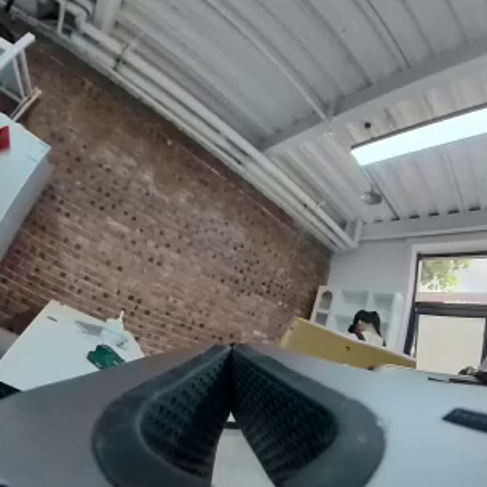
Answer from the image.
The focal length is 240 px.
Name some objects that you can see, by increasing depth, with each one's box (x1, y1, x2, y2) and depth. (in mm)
yellow wooden board: [279, 318, 415, 370]; 258 mm
dark green cloth: [86, 345, 125, 369]; 826 mm
white shelf: [340, 289, 370, 310]; 2762 mm
white cabinet: [311, 286, 404, 343]; 2772 mm

